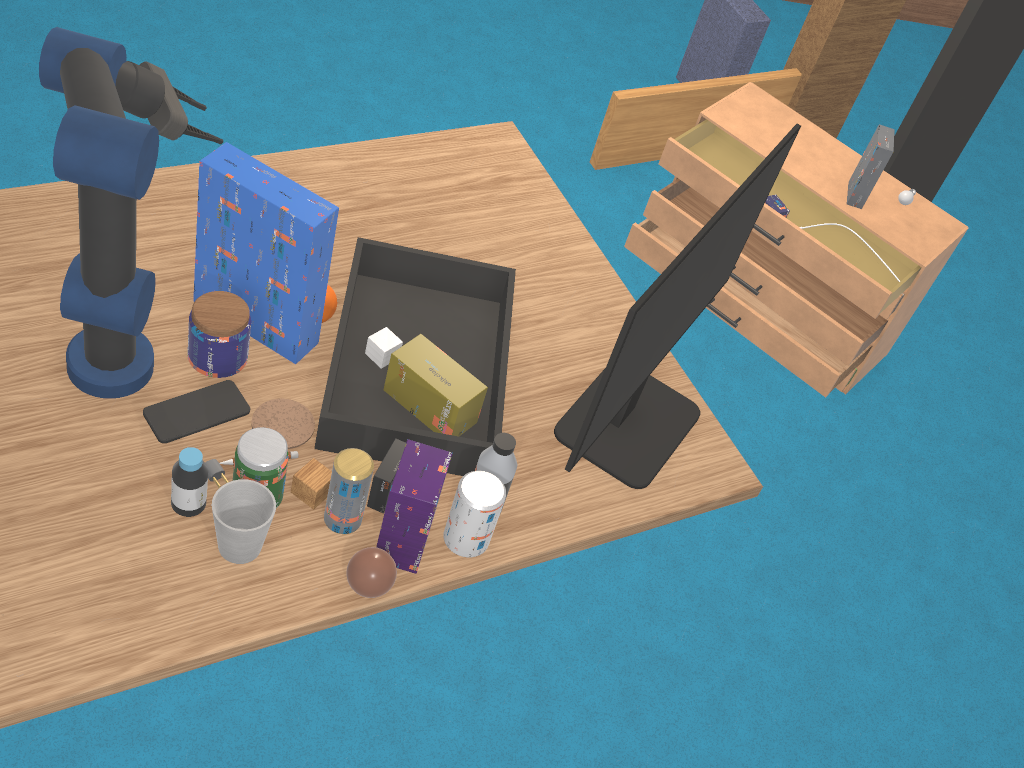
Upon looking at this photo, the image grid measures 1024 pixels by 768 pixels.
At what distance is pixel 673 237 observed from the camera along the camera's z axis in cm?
328.8

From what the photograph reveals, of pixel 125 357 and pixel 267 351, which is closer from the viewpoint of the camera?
pixel 125 357

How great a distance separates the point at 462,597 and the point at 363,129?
59.71 inches

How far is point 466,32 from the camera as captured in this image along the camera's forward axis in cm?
402.6

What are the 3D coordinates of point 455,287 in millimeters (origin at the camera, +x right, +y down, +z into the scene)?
(-93, -159, 2117)

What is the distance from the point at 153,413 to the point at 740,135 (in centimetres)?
183.7

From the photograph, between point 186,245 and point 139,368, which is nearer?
point 139,368

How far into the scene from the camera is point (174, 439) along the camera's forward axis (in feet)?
5.959

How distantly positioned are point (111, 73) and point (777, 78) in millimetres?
2336

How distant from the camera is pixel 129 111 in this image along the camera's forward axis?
201.2 centimetres

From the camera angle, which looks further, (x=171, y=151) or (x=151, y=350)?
(x=171, y=151)

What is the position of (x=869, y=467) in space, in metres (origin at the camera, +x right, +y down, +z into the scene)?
(0.882, 0.206, 3.173)

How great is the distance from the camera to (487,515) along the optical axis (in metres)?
1.720

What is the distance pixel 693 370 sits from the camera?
3.263 meters

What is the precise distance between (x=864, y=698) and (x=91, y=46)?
6.493ft

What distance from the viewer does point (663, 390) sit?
81.75 inches

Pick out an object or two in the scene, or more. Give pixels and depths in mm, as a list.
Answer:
- charger (215, 471): 1778 mm
- cube (311, 483): 1770 mm

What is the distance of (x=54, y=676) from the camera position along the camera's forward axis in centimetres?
155.7
